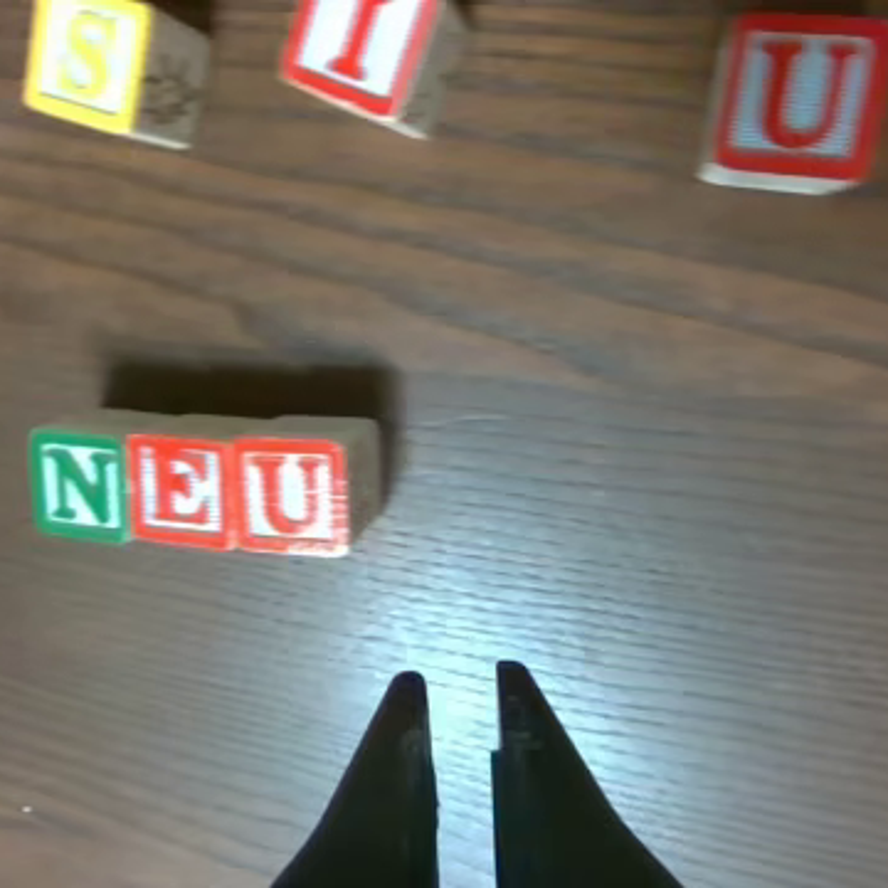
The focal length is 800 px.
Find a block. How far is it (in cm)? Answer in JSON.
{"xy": [800, 102], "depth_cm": 15.8}
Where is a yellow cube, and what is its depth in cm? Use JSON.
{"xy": [119, 60], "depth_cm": 18.8}
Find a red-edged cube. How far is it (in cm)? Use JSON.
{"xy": [373, 50], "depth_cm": 17.5}
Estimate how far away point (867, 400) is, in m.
0.19
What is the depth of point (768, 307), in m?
0.20
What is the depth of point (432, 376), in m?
0.22
